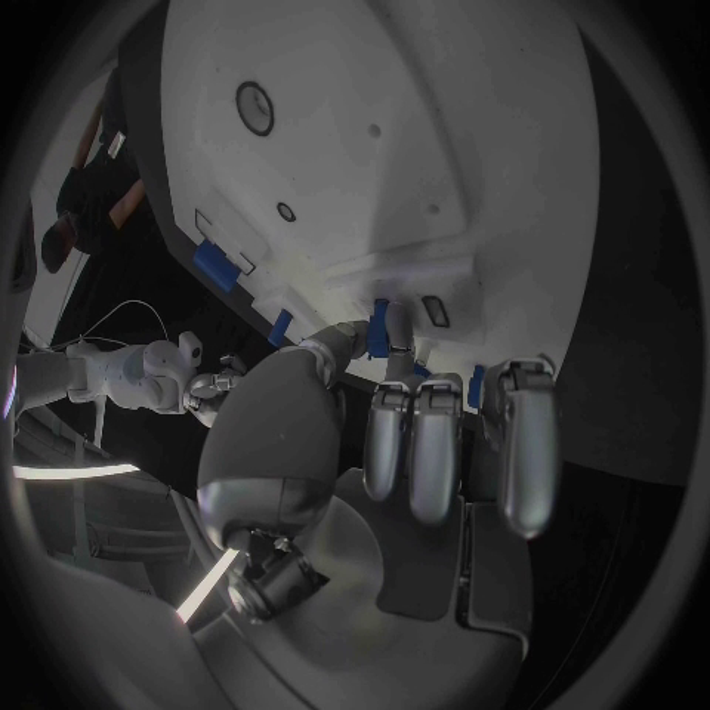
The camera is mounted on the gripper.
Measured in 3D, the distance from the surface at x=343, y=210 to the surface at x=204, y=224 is 5.4 inches.
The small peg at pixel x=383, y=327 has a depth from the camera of 4.8 inches.
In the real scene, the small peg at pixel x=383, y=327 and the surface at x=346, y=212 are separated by 2.3 inches, point to point.
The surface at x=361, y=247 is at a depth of 3.9 inches.
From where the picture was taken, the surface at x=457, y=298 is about 3.6 inches away.
